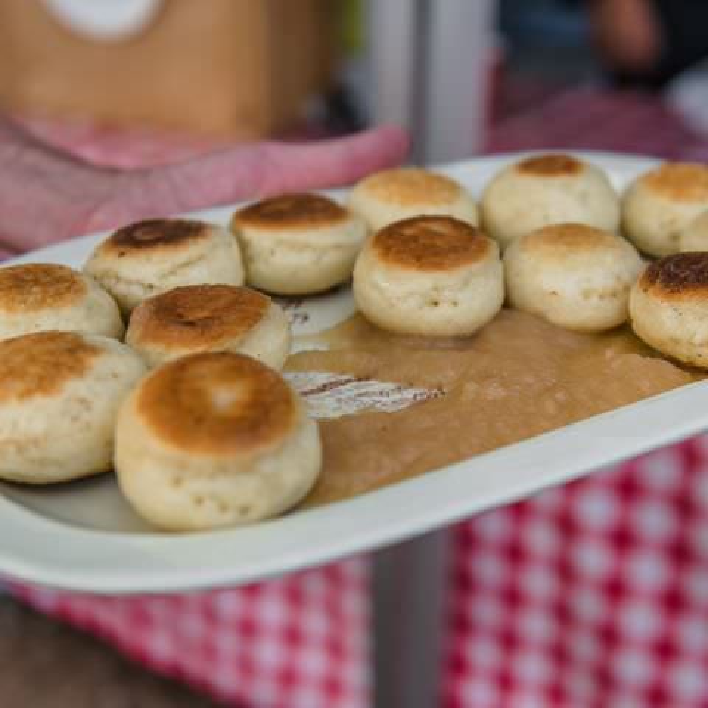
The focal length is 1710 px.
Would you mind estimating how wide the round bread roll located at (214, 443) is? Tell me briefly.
0.055m wide.
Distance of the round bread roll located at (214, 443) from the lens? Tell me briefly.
Depth: 0.458m.
